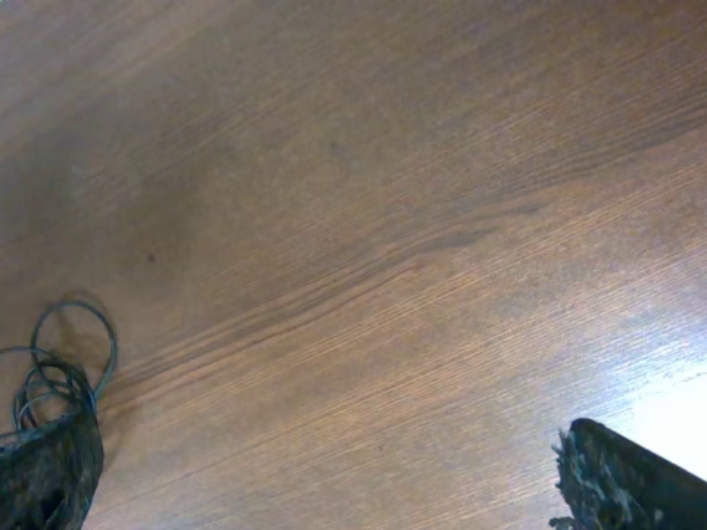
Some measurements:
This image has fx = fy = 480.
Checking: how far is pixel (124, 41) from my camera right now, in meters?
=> 0.428 m
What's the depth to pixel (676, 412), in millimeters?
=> 335 mm
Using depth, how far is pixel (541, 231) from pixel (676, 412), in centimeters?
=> 15.4 cm
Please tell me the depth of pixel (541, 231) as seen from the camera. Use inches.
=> 14.1 in
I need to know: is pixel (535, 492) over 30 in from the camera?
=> no
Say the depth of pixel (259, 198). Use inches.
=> 15.6 in
